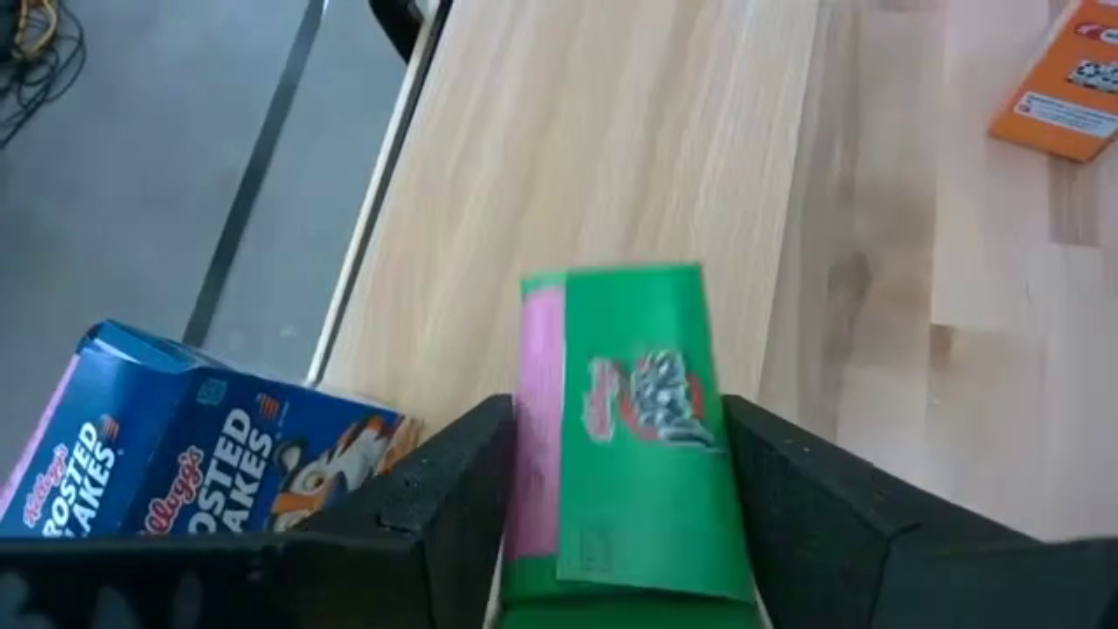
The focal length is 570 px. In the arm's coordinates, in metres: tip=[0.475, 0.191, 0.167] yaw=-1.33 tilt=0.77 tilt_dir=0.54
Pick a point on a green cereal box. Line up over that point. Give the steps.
Green cereal box: pixel (633, 430)
Going straight down, the gripper lands at: (616, 418)
Offset right in the picture ≈ 0.005 m
Offset up in the picture ≈ -0.005 m
Picture right, in the arm's axes = (cos(yaw), sin(yaw)) = (cos(-1.33), sin(-1.33)) = (0.238, -0.971)
Picture up, in the arm's axes = (-sin(yaw), cos(yaw)) = (0.971, 0.238)
Move = offset right · picture right + offset up · picture up = 0.005 · (0.238, -0.971) + (-0.005) · (0.971, 0.238) = (-0.004, -0.006) m
New position = tip + move = (0.475, 0.191) + (-0.004, -0.006) = (0.471, 0.185) m
Distance to move = √((-0.004)² + (-0.006)²) = 0.007 m
Lined up before moving (within 0.02 m)? 0.007 < 0.02, so yes
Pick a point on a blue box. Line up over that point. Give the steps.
Blue box: pixel (166, 472)
Going straight down, the gripper lands at: (616, 418)
Offset right in the picture ≈ -0.114 m
Offset up in the picture ≈ -0.006 m
Picture right, in the arm's axes = (cos(yaw), sin(yaw)) = (cos(-1.33), sin(-1.33)) = (0.238, -0.971)
Picture up, in the arm's axes = (-sin(yaw), cos(yaw)) = (0.971, 0.238)
Move = offset right · picture right + offset up · picture up = -0.114 · (0.238, -0.971) + (-0.006) · (0.971, 0.238) = (-0.033, 0.109) m
New position = tip + move = (0.475, 0.191) + (-0.033, 0.109) = (0.442, 0.300) m
Distance to move = √((-0.033)² + 0.109²) = 0.114 m
Lined up before moving (within 0.02 m)? 0.114 ≥ 0.02, so no
